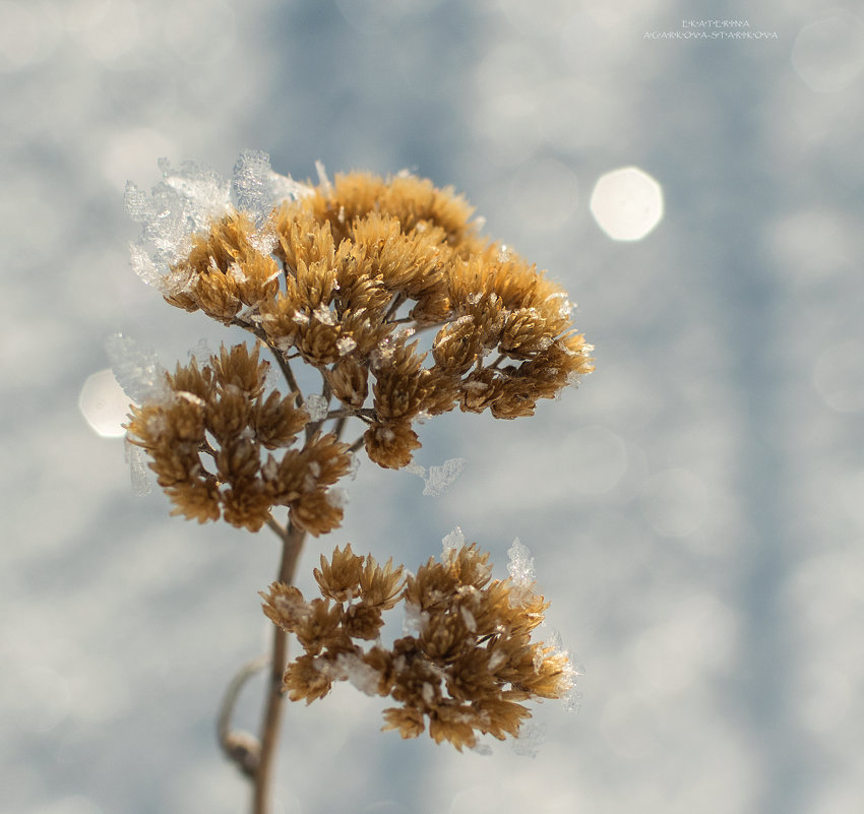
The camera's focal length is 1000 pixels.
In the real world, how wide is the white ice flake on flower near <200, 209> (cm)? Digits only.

1.3

